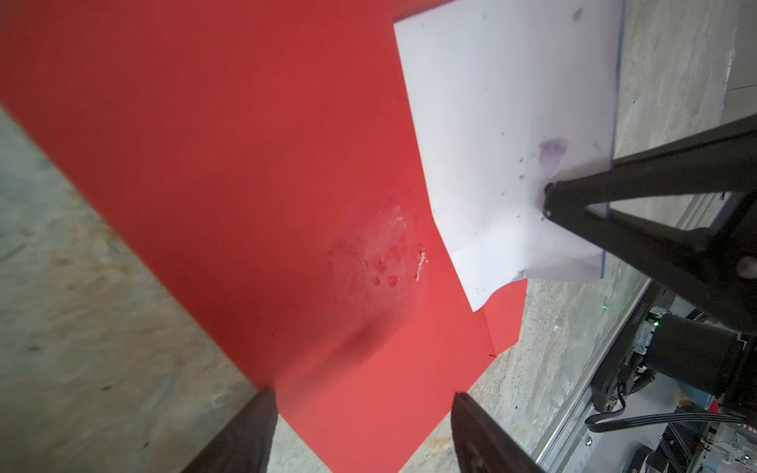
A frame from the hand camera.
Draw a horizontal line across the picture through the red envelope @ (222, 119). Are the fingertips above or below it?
The fingertips appear below the red envelope @ (222, 119) in the picture.
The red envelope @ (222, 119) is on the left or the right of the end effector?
Left, that's it.
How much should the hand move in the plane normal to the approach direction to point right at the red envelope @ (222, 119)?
Shift 3.8 cm left and 8.6 cm up.
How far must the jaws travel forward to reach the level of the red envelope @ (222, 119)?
Close to 1.9 cm.
